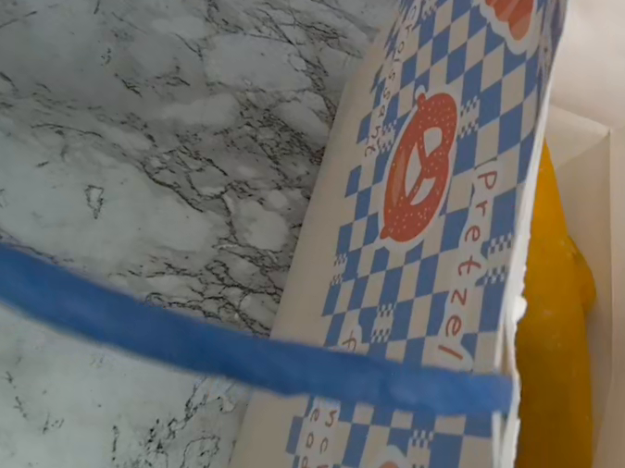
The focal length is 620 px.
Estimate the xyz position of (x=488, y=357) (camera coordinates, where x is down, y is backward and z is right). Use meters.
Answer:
(0.018, -0.095, 0.028)

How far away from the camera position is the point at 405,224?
0.484 ft

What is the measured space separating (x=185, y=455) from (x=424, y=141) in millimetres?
226

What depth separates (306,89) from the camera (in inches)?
14.80

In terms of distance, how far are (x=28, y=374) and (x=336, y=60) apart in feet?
0.706

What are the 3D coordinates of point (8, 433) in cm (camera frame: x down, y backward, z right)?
(7.7, -31.6, -12.1)

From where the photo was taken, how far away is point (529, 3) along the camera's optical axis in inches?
4.29

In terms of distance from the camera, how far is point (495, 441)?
89 millimetres

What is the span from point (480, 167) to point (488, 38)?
30mm

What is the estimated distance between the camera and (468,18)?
139mm

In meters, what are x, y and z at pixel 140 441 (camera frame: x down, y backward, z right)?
(0.087, -0.324, -0.071)

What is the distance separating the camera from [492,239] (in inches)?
4.05

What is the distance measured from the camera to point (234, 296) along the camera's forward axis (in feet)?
1.129

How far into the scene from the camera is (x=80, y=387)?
324 millimetres

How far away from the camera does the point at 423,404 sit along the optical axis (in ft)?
0.344
